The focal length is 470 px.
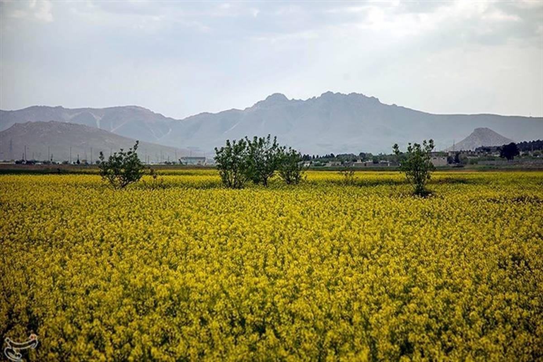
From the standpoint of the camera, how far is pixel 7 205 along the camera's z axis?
29172mm

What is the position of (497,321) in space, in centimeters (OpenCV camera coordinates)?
(557, 347, 1161)

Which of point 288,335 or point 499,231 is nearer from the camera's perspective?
point 288,335

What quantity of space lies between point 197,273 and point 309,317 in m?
4.31

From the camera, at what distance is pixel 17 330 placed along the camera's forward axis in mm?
10719

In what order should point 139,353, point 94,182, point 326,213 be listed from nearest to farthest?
point 139,353
point 326,213
point 94,182

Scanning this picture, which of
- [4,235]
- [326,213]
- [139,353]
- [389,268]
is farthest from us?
[326,213]

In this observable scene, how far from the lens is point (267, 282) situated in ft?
44.1

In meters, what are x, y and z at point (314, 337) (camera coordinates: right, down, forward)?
(0.96, 3.46, 10.41)

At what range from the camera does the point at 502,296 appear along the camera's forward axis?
12.6 meters

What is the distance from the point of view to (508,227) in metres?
22.3

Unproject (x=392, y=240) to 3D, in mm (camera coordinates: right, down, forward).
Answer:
(5000, 2476, 19500)

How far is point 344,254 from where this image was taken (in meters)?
17.2

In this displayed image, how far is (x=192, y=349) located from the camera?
9883 millimetres

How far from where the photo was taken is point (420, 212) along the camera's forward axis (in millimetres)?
28047

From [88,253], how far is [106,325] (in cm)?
691

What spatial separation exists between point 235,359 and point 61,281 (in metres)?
6.75

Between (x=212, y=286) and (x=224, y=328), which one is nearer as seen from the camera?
(x=224, y=328)

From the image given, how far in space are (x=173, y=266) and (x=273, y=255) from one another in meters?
3.49

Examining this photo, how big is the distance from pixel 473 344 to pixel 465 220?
625 inches

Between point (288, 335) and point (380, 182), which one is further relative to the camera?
point (380, 182)

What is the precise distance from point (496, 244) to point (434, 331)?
9.56 metres

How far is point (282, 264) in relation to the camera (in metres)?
16.1
